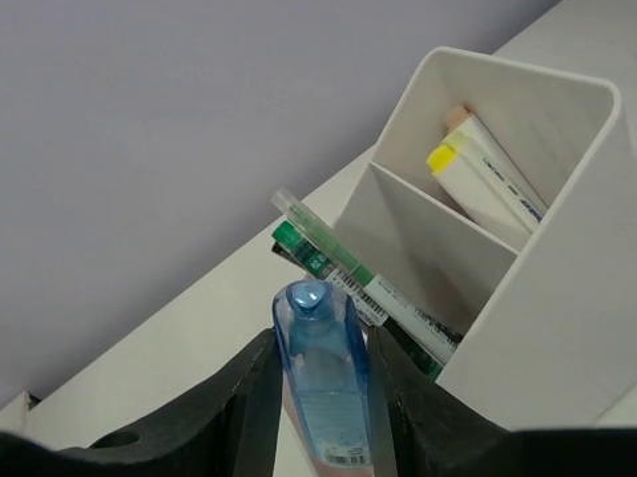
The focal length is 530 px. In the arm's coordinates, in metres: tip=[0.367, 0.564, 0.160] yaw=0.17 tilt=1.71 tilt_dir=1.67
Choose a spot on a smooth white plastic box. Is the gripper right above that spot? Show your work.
Smooth white plastic box: pixel (557, 318)
Spot straight below the gripper: (324, 340)
Error right in the image ≈ 0.060 m
Error up in the image ≈ 0.018 m
Image right, in the arm's axes = (cos(yaw), sin(yaw)) = (cos(0.17), sin(0.17)) = (0.986, 0.169)
Image up, in the arm's axes = (-sin(yaw), cos(yaw)) = (-0.169, 0.986)
Move = error right · image right + error up · image up = 0.060 · (0.986, 0.169) + 0.018 · (-0.169, 0.986) = (0.056, 0.028) m
Target = tip + move = (0.367, 0.564) + (0.056, 0.028) = (0.423, 0.592) m
Distance to move = √(0.056² + 0.028²) = 0.063 m
Lined up (within 0.02 m)? 0.063 ≥ 0.02, so no
